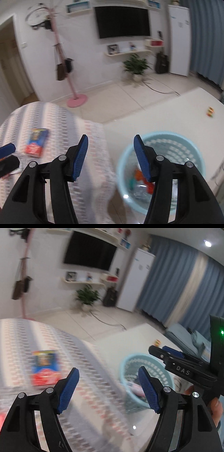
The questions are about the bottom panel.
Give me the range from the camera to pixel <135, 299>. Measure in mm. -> 2468 millimetres.
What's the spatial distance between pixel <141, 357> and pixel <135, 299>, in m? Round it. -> 2.31 metres.
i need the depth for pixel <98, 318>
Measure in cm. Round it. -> 196 centimetres.
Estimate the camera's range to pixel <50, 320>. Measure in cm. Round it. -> 147 centimetres.
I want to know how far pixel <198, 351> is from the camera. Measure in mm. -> 1259 millimetres.
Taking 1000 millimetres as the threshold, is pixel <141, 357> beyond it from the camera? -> No.
